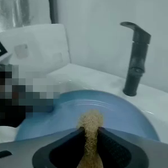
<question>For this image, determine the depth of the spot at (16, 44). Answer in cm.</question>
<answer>29.8 cm</answer>
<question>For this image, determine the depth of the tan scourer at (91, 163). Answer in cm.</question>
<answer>9.0 cm</answer>
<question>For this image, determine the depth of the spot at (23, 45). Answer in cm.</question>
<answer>32.1 cm</answer>
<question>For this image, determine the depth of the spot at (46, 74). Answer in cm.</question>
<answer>40.5 cm</answer>
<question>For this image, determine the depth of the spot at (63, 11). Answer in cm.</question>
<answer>39.0 cm</answer>
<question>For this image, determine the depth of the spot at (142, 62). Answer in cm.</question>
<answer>14.7 cm</answer>
